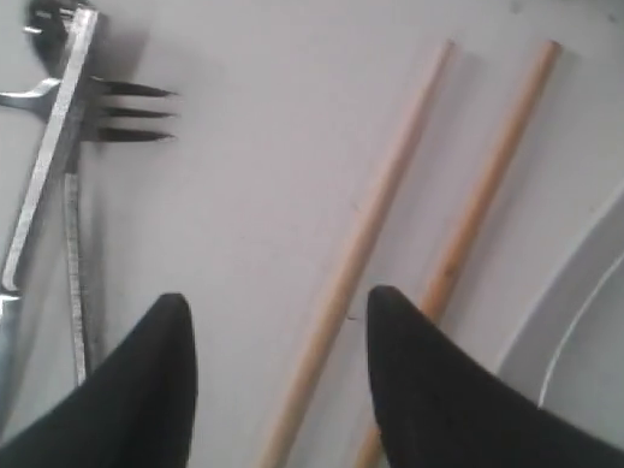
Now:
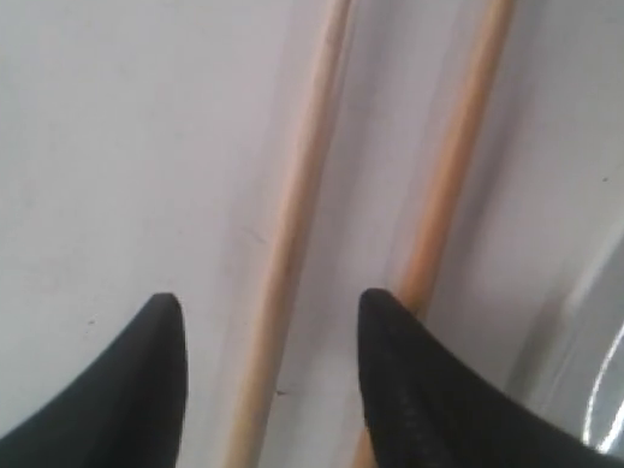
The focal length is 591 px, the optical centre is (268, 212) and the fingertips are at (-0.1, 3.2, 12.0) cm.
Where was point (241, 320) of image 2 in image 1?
[332, 265]
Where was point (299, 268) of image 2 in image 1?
[376, 236]
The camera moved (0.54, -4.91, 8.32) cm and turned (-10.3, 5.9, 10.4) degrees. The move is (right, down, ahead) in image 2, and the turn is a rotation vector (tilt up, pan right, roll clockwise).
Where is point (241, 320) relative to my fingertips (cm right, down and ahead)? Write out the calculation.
Same point in image 1: (332, 265)
Lens distortion: small
Without the rotation = (332, 265) rotated by (10.3, -5.9, -10.4) degrees = (270, 152)
Parallax in y = 152 - 320 = -168 px
Pixels from centre = 152 - 212 = -60 px
Depth = (focal length × move down - pixels from centre × move ahead) / parallax = (591 × (-4.91) - (-60) × 8.32) / (-168) = (-2901.81 - (-499.2)) / (-168) = -2402.61 / (-168) = 14.3 cm
Right of the camera = (x - centre x) × depth / focal length = (241 - 268) × 14.3 / 591 = -0.7 cm
Down from the camera = (y - centre y) × depth / focal length = (320 - 212) × 14.3 / 591 = 2.6 cm
Offset = (right, down, depth) - fingertips = (-0.7, 2.6, 14.3) - (-0.1, 3.2, 12.0) = (-0.6, -0.6, 2.3) cm
Is that point where the fingertips would close? no
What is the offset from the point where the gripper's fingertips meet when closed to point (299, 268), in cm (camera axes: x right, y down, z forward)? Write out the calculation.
Same point in image 1: (376, 236)
Lens distortion: small
Without the rotation = (376, 236) rotated by (10.3, -5.9, -10.4) degrees = (308, 116)
Parallax in y = 116 - 268 = -152 px
Pixels from centre = 116 - 212 = -96 px
Depth = (focal length × move down - pixels from centre × move ahead) / parallax = (591 × (-4.91) - (-96) × 8.32) / (-152) = (-2901.81 - (-798.72)) / (-152) = -2103.09 / (-152) = 13.8 cm
Right of the camera = (x - centre x) × depth / focal length = (299 - 268) × 13.8 / 591 = 0.7 cm
Down from the camera = (y - centre y) × depth / focal length = (268 - 212) × 13.8 / 591 = 1.3 cm
Offset = (right, down, depth) - fingertips = (0.7, 1.3, 13.8) - (-0.1, 3.2, 12.0) = (0.8, -1.9, 1.8) cm
Is that point where the fingertips would close? no
